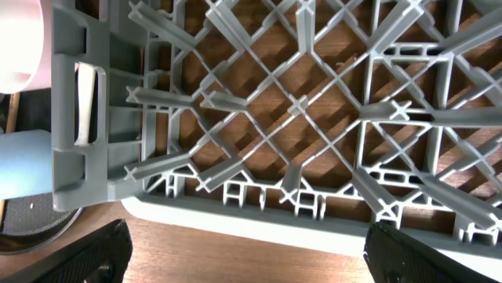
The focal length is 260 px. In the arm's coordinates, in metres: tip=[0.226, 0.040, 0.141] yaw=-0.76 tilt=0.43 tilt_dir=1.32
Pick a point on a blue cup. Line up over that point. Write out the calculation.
Blue cup: at (23, 164)
Where the gripper would land: (284, 168)
Error right in the picture ≈ -0.260 m
Error up in the picture ≈ 0.000 m
Picture right, in the arm's axes = (cos(yaw), sin(yaw)) = (cos(-0.76), sin(-0.76)) = (0.725, -0.689)
Picture up, in the arm's axes = (-sin(yaw), cos(yaw)) = (0.689, 0.725)
Move = error right × picture right + error up × picture up = -0.260 × (0.725, -0.689) + 0.000 × (0.689, 0.725) = (-0.189, 0.179) m
New position = tip + move = (0.226, 0.040) + (-0.189, 0.179) = (0.037, 0.219) m
Length of the move = √((-0.189)² + 0.179²) = 0.260 m
Already lined up (within 0.02 m)? 0.260 ≥ 0.02, so no
